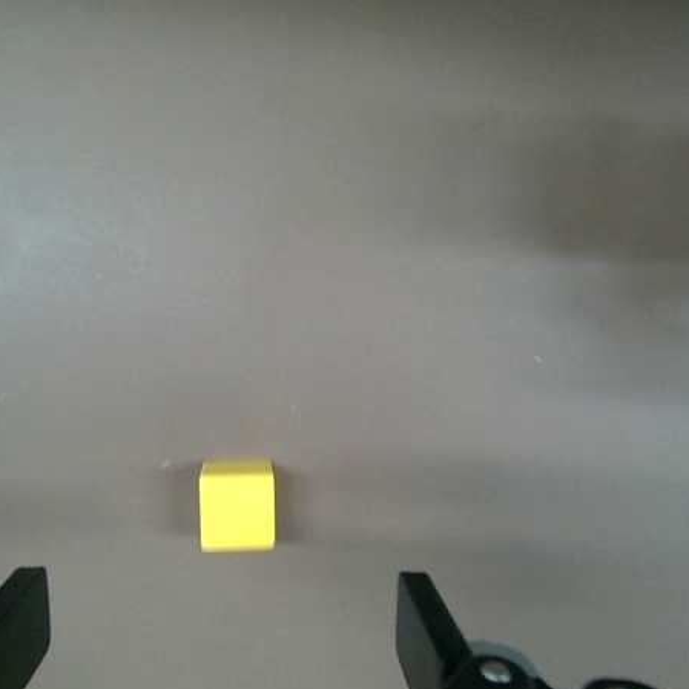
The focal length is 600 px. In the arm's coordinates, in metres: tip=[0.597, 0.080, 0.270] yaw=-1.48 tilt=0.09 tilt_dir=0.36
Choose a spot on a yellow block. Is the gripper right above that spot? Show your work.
Yellow block: pixel (235, 487)
Where the gripper would land: (258, 439)
Offset right in the picture ≈ -0.013 m
Offset up in the picture ≈ -0.024 m
Picture right, in the arm's axes = (cos(yaw), sin(yaw)) = (cos(-1.48), sin(-1.48)) = (0.091, -0.996)
Picture up, in the arm's axes = (-sin(yaw), cos(yaw)) = (0.996, 0.091)
Move = offset right × picture right + offset up × picture up = -0.013 × (0.091, -0.996) + (-0.024) × (0.996, 0.091) = (-0.025, 0.011) m
New position = tip + move = (0.597, 0.080) + (-0.025, 0.011) = (0.572, 0.091) m
Distance to move = √((-0.025)² + 0.011²) = 0.027 m
Lined up (within 0.02 m)? 0.027 ≥ 0.02, so no
